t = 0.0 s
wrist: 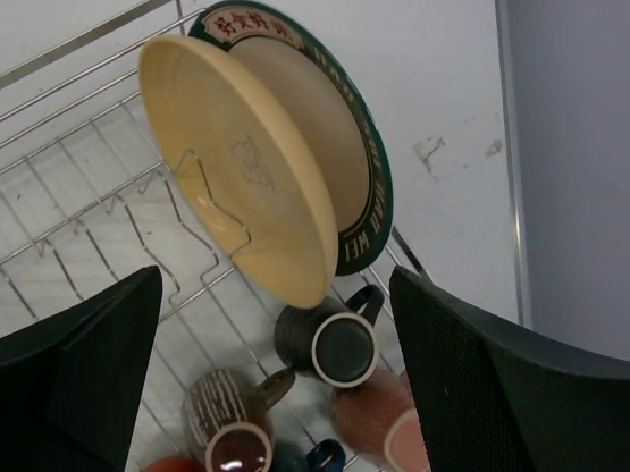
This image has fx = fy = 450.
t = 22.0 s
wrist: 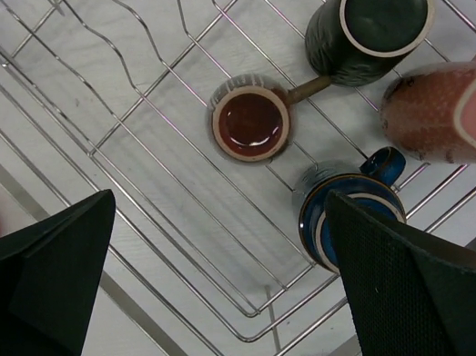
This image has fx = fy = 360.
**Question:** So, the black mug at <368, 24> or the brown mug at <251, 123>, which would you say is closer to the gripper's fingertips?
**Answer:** brown mug

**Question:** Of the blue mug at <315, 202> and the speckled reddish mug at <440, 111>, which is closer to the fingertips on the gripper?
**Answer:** blue mug

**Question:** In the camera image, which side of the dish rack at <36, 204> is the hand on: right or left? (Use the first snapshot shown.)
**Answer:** right

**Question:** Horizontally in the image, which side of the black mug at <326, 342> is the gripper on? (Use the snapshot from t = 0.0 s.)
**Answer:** left

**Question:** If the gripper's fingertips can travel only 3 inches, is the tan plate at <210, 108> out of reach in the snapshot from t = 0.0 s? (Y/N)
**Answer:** Y.

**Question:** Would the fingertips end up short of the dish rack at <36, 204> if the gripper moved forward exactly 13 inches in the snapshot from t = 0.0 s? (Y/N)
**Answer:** N.

